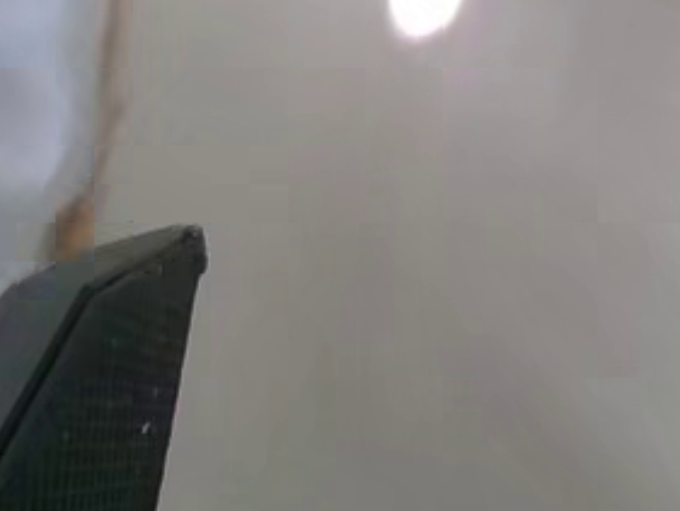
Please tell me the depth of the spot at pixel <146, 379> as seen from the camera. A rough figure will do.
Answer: Somewhere near 9 cm.
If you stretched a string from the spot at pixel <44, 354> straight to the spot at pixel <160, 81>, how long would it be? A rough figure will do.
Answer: Roughly 27 cm in a straight line.
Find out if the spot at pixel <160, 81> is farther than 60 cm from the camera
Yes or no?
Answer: No.
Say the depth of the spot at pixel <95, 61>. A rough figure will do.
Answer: That's 34 cm.
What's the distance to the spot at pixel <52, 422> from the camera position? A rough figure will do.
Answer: It's 7 cm away.
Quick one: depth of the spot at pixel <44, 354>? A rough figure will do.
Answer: Approximately 7 cm.
